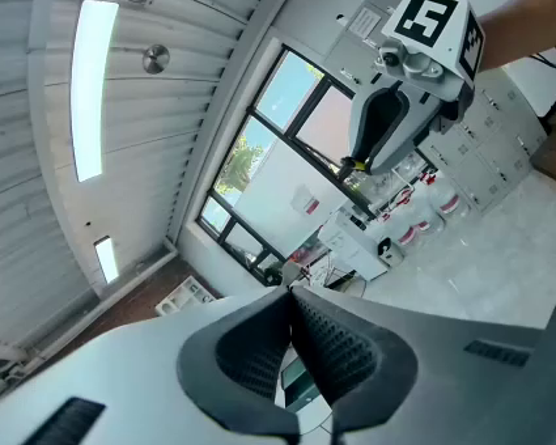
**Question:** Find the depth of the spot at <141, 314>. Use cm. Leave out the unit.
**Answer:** 403.6

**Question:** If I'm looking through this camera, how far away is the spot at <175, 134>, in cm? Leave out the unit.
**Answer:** 251.9

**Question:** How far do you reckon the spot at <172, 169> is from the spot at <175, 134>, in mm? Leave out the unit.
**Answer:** 750

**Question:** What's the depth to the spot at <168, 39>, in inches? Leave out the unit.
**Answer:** 50.7

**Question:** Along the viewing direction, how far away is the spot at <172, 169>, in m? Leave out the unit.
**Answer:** 3.083

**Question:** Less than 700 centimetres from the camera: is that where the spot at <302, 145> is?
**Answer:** yes

